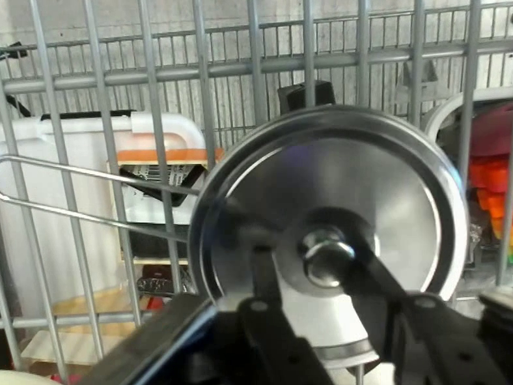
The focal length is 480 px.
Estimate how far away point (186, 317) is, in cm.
11.7
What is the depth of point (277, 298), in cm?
13.2
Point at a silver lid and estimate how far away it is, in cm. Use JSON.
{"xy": [337, 171], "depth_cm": 17.6}
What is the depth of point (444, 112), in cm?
62.2
